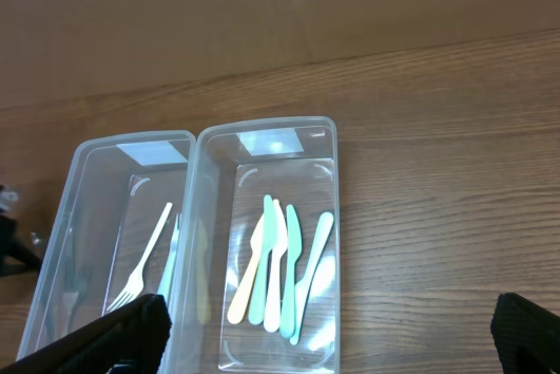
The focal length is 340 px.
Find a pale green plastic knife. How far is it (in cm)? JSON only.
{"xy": [257, 303], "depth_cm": 45.1}
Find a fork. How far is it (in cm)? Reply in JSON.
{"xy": [133, 288], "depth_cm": 49.4}
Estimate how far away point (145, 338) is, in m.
0.084
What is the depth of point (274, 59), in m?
0.582
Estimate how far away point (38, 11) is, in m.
0.474
